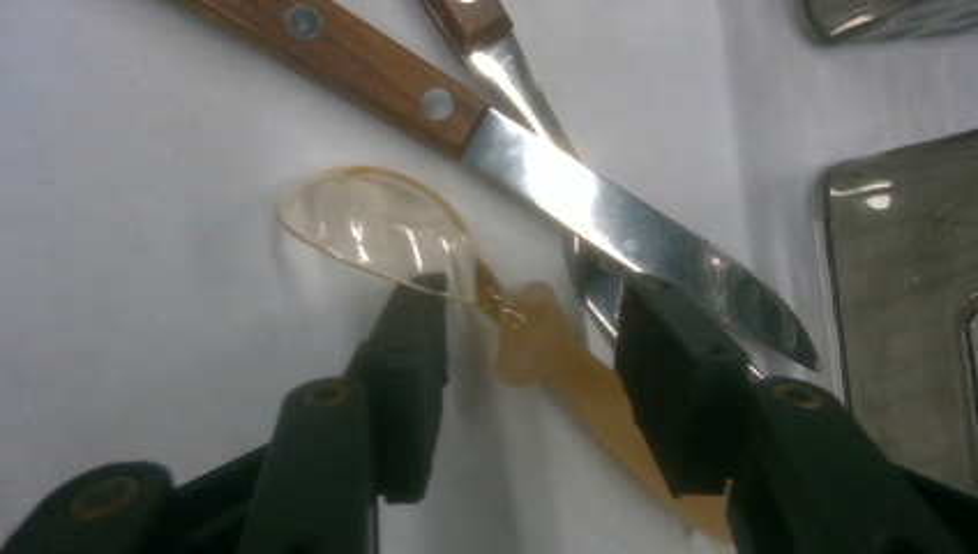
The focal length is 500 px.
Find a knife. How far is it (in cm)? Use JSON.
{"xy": [310, 33], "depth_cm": 9.1}
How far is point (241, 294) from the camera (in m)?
0.10
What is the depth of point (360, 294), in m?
0.10
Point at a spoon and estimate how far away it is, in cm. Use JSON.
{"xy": [365, 213], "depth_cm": 10.3}
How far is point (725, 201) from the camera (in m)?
0.13
